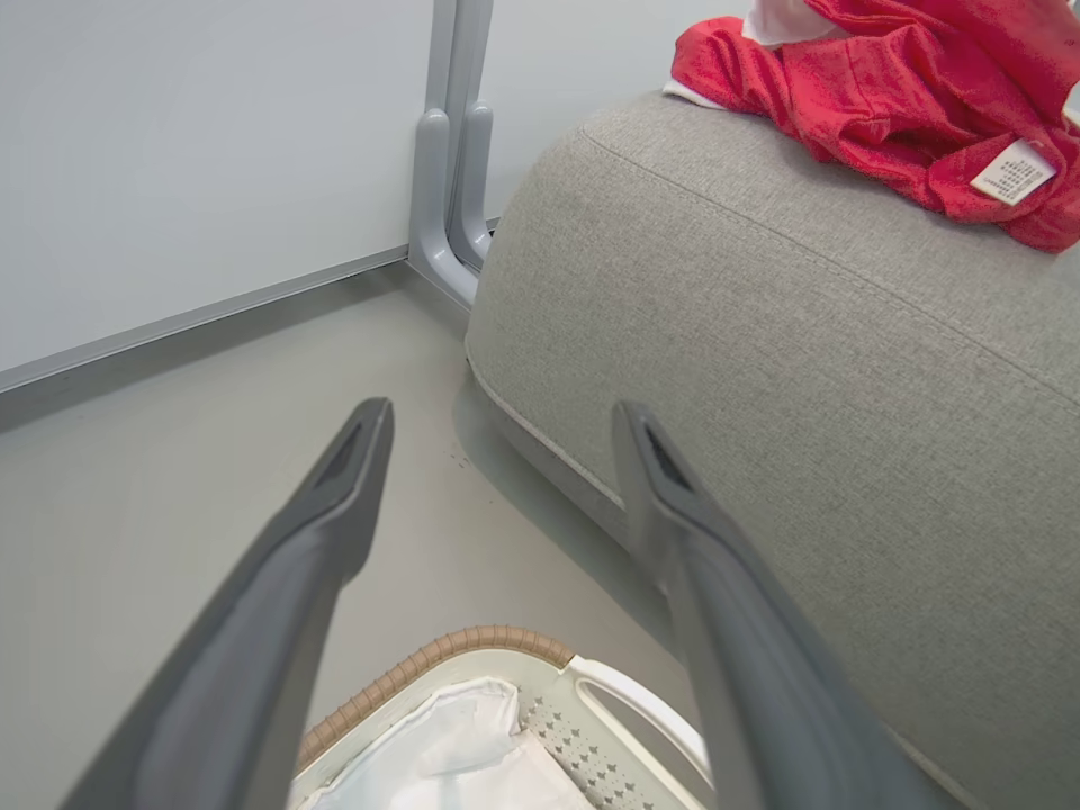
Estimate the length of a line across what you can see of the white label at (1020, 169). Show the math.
Physical size ≈ 3.1 cm
Opposite edges: (993, 196), (1038, 153)
Size in pixels = sqrt((1038 - 993)^2 + (196 - 153)^2) = 62 px
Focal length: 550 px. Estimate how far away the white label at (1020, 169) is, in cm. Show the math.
Distance from the camera = focal length * physical size / size in pixels = 550 * 3.1 / 62 = 27.5 cm
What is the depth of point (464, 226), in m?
0.709
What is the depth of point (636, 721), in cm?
27.2
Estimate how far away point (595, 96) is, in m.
0.768
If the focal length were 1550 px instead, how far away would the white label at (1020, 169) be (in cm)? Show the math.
Distance from the camera = focal length * physical size / size in pixels = 1550 * 3.1 / 62 = 77.5 cm
